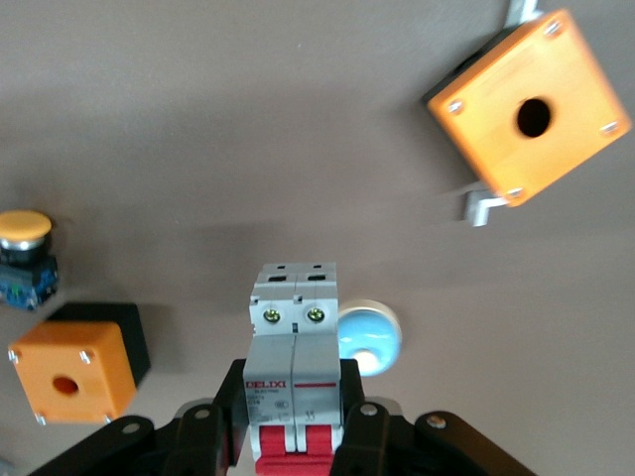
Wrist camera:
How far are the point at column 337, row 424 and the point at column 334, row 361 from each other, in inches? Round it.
1 inch
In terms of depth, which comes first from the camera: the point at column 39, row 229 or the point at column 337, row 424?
the point at column 337, row 424
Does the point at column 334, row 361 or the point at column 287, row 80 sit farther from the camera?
the point at column 287, row 80
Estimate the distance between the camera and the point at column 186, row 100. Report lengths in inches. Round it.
11 inches
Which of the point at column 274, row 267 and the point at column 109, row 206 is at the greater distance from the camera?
the point at column 109, row 206
